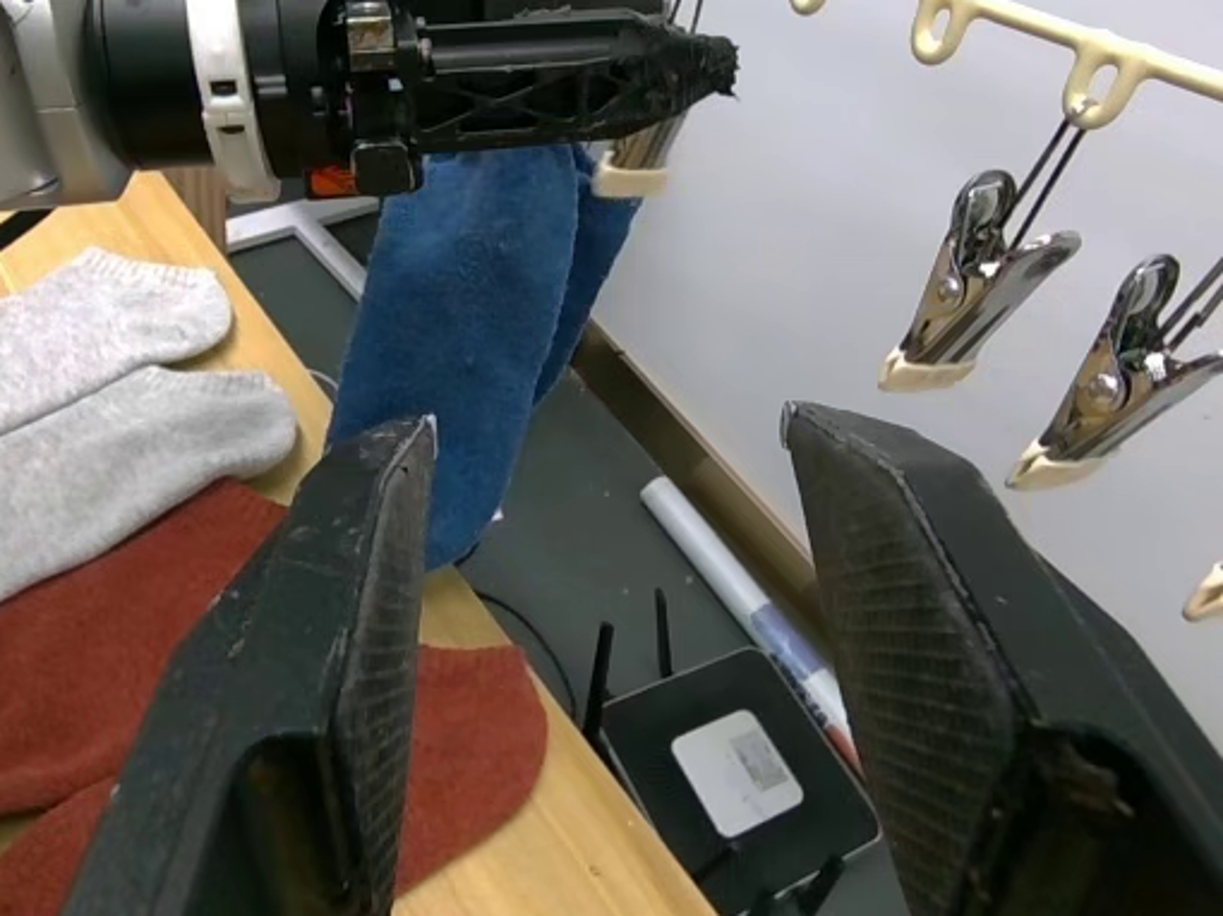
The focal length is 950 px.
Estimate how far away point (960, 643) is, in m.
0.065
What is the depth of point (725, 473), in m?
1.162
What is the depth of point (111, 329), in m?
0.415
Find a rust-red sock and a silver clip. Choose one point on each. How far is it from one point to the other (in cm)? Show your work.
Rust-red sock: pixel (480, 725), depth ≈ 30.8 cm
Silver clip: pixel (1133, 380), depth ≈ 19.0 cm
Offset across the image ≈ 18.3 cm
Depth offset = 30.8 - 19.0 = 11.8 cm
Straight-line distance = √(offset across the image² + depth offset²) = √(18.3² + 11.8²) = 21.8 cm
